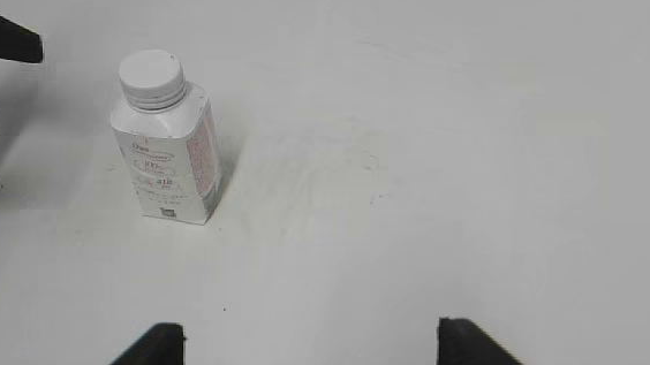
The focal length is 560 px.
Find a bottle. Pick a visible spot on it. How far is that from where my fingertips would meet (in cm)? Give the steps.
Where the fingertips would meet: pixel (311, 362), depth ~ 12.1 cm
Bottle: pixel (171, 144), depth ~ 36.8 cm
Ahead = object depth - fingertip depth = 36.8 - 12.1 = 24.7 cm
Right of the fingertips ~ -9.4 cm
Down from the fingertips ~ -9.0 cm
Straight-line distance = sqrt(ahead**2 + right**2 + down**2) = sqrt(24.7**2 + (-9.4)**2 + (-9.0)**2) = 27.9 cm
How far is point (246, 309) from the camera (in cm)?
39.2
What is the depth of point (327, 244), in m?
0.424
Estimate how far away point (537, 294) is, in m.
0.397
